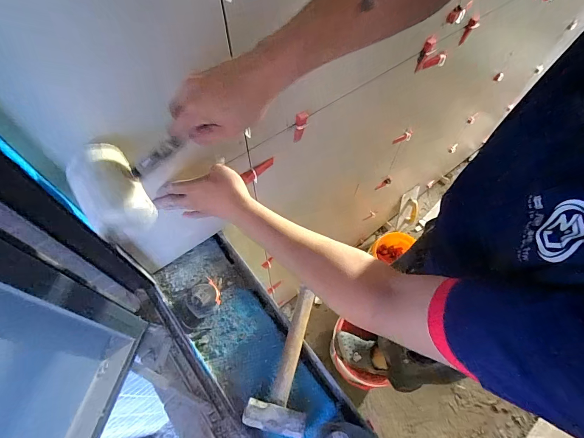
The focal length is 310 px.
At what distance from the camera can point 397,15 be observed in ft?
1.069

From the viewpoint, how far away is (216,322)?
633mm

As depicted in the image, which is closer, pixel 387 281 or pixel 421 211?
pixel 387 281

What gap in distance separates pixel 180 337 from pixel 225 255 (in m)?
0.189

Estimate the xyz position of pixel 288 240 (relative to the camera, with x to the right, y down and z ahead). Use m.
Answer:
(-0.005, 0.028, 0.410)

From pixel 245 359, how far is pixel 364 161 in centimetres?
80.9

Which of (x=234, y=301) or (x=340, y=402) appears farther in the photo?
(x=234, y=301)

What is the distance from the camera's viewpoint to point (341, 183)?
1184 millimetres

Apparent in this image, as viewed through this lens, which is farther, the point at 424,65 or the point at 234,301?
the point at 424,65

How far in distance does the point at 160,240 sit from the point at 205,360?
0.813 ft

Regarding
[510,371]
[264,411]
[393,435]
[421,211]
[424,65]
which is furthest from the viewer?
[421,211]

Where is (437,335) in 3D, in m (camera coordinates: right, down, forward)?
(0.125, 0.099, 0.267)

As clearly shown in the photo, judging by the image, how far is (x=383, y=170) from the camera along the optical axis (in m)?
1.232

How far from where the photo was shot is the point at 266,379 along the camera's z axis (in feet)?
1.886

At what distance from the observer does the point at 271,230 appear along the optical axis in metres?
0.420

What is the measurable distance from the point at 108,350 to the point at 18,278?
29.4 cm

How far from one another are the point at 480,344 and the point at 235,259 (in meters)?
0.539

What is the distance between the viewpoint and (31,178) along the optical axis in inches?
13.73

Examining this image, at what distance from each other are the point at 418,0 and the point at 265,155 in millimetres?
606

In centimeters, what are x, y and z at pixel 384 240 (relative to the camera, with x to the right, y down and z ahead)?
(49.7, 11.8, 167.7)

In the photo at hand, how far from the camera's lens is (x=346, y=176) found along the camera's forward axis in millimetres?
1161

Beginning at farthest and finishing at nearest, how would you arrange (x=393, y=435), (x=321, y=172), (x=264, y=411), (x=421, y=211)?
1. (x=421, y=211)
2. (x=393, y=435)
3. (x=321, y=172)
4. (x=264, y=411)

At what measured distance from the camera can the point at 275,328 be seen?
619 mm
